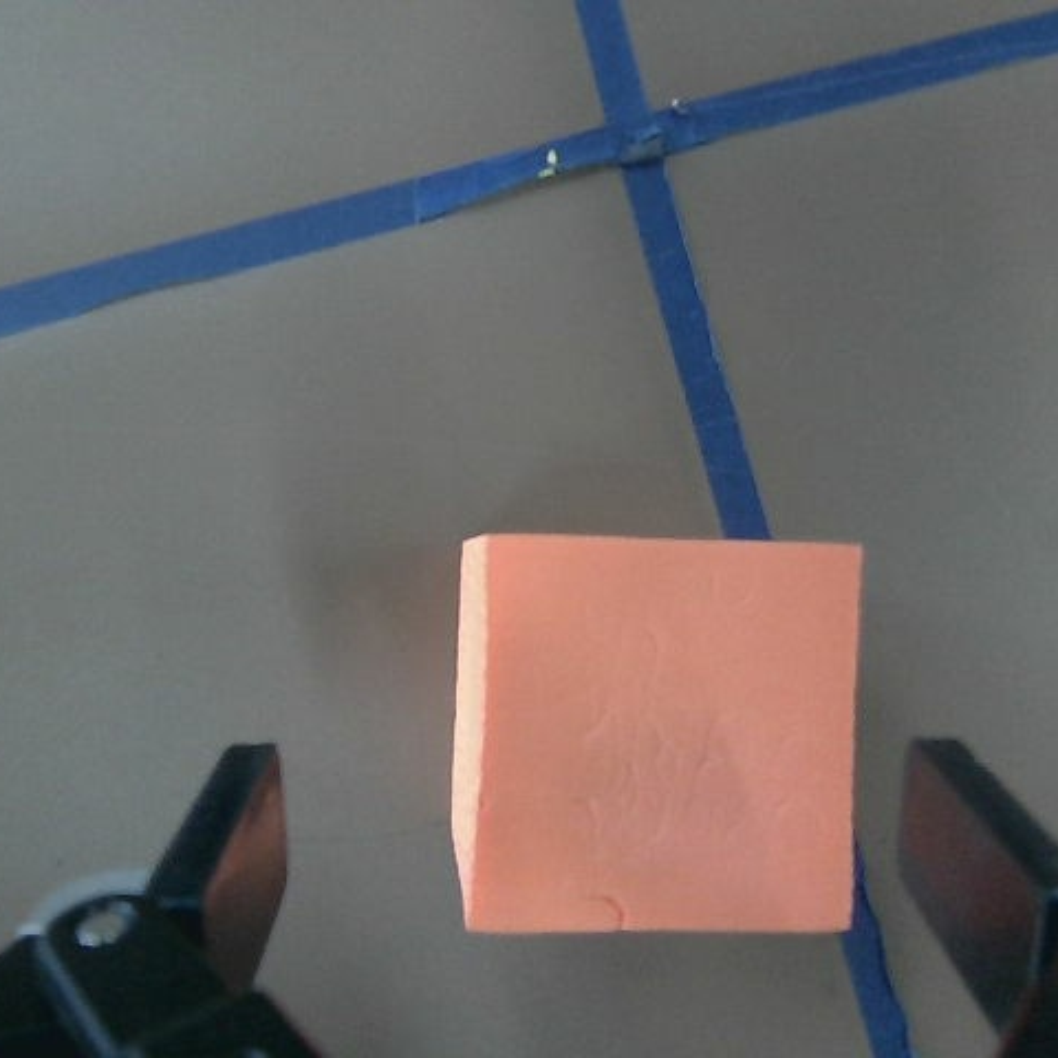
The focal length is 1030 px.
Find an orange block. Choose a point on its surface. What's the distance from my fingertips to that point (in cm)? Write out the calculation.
Where the fingertips would meet: pixel (590, 776), depth ≈ 15.9 cm
Orange block: pixel (657, 741), depth ≈ 16.1 cm
Ahead = object depth − fingertip depth = 16.1 − 15.9 = 0.2 cm
Right of the fingertips ≈ 1.1 cm
Down from the fingertips ≈ -0.5 cm
Straight-line distance = √(ahead² + right² + down²) = √(0.2² + 1.1² + (-0.5)²) = 1.2 cm
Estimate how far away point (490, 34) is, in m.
0.224
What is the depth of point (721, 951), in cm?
22.1
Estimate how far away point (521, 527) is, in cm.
22.0
